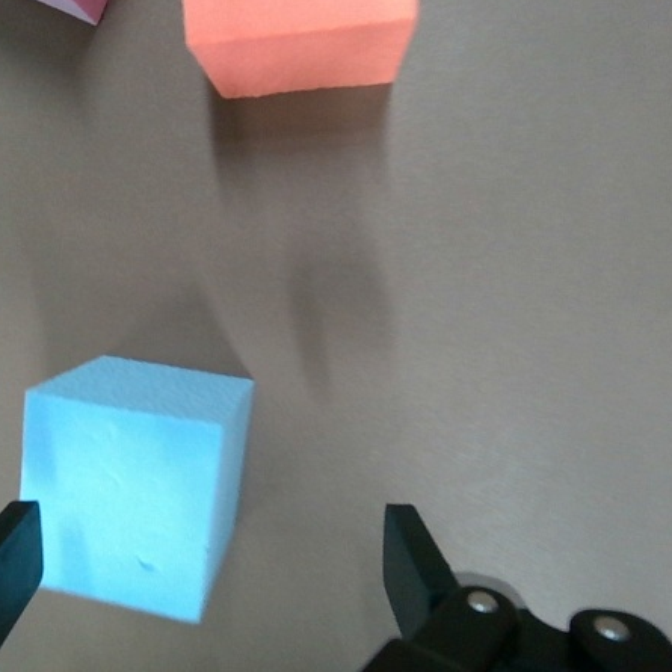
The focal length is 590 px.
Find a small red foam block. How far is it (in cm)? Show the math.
Location: (280, 18)
Edge pixels: (184, 22), (414, 22)
Apparent span = 414 - 184 = 230 px
True span ≈ 5.9 cm
Distance from the camera = focal length × true span / apparent span = 590 × 5.9 / 230 = 15.1 cm
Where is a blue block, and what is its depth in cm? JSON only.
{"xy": [132, 444], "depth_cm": 16.8}
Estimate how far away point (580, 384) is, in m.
0.205
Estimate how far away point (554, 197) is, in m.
0.199
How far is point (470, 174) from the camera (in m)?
0.202
